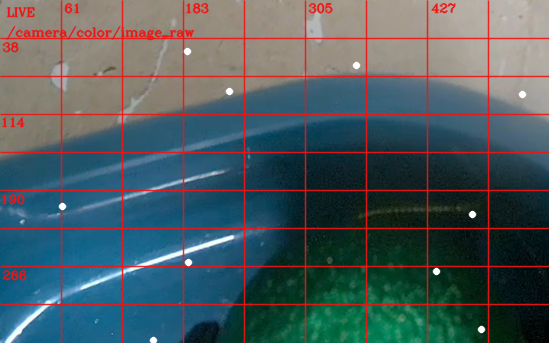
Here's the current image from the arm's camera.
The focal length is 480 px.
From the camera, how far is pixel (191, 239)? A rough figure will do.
approx. 13 cm

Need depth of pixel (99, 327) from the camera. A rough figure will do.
approx. 13 cm

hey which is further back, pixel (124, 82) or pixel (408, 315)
pixel (124, 82)

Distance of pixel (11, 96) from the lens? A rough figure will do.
approx. 15 cm

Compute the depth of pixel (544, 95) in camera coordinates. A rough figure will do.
approx. 12 cm

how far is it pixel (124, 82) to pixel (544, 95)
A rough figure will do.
approx. 11 cm

